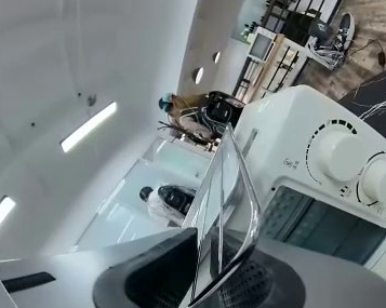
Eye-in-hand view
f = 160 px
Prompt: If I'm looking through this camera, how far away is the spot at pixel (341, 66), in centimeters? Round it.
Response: approx. 126 cm

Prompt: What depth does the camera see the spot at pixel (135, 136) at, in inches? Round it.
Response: approx. 167 in

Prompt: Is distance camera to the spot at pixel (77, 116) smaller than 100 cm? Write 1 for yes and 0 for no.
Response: 0

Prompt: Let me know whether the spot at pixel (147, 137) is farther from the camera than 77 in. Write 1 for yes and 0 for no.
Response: 1

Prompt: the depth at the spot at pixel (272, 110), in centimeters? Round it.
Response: approx. 14 cm

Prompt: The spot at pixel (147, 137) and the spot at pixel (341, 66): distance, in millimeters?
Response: approx. 4172 mm

